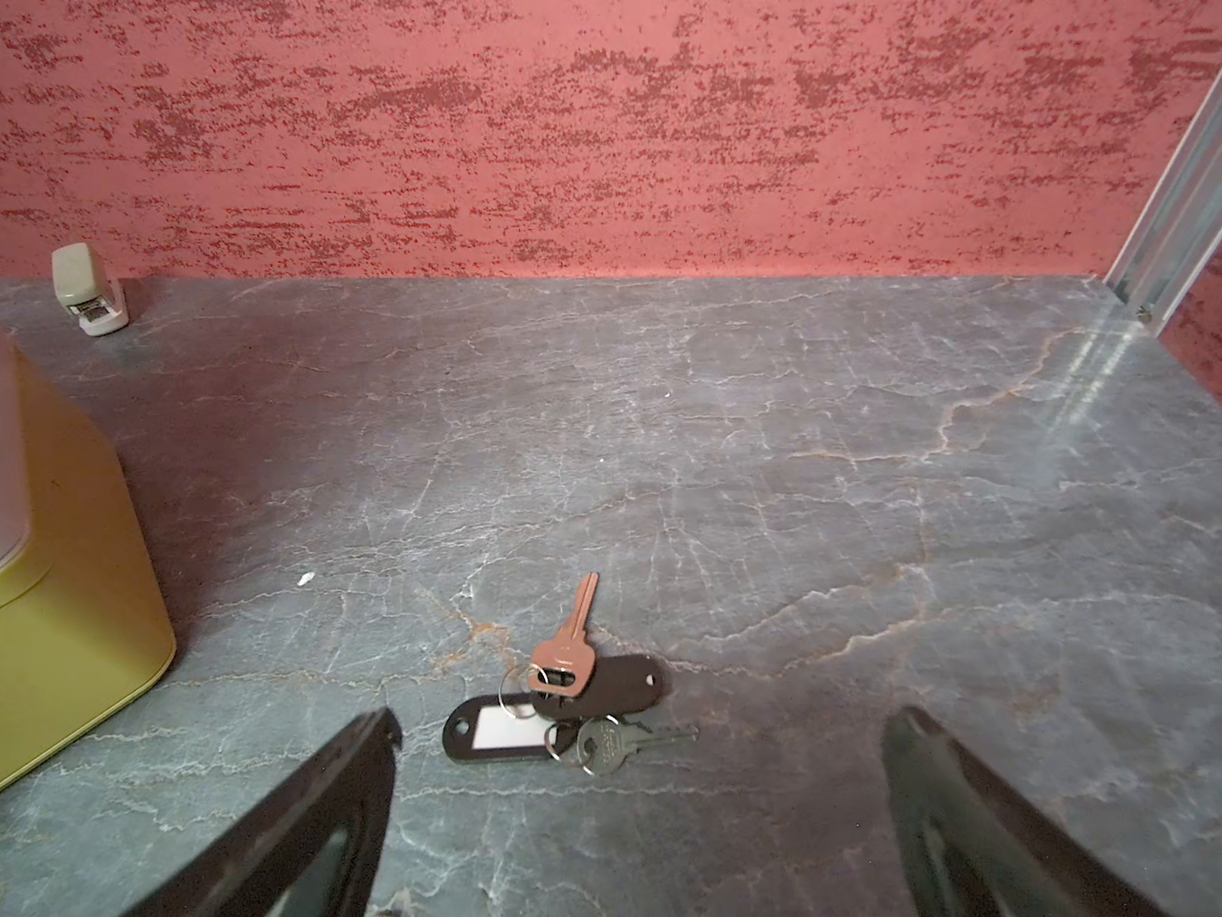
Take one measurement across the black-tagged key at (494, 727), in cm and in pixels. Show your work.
True size ≈ 4.9 cm
Edges: (443, 730), (577, 724)
Apparent size = √((577 − 443)² + (730 − 724)²) = 134 px
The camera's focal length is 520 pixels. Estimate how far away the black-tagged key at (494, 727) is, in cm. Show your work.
Distance from the camera = focal length × true size / apparent size = 520 × 4.9 / 134 = 19.0 cm
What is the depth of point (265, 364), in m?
0.371
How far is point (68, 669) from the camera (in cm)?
18.0
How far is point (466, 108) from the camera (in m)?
0.386
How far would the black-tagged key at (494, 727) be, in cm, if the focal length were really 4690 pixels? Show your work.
Distance from the camera = focal length × true size / apparent size = 4690 × 4.9 / 134 = 171.5 cm
